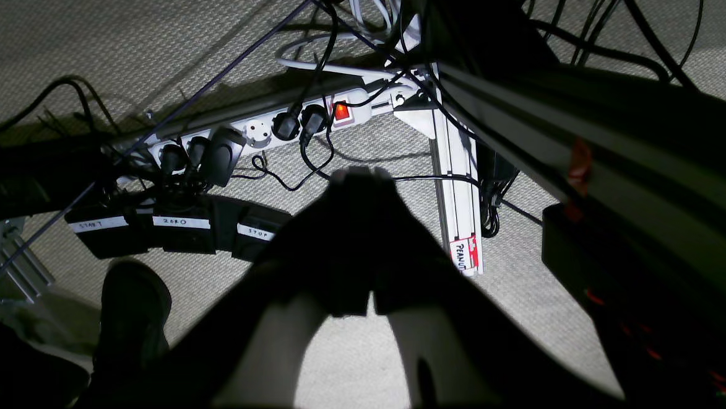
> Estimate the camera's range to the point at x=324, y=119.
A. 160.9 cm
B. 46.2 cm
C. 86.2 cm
B
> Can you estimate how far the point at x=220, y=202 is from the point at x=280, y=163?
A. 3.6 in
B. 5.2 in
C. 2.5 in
B
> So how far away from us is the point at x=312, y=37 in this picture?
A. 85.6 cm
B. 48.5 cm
B
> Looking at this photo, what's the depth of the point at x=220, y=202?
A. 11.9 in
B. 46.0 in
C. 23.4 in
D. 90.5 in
C
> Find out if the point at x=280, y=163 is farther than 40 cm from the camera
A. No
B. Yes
B
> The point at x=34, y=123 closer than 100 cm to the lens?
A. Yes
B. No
A
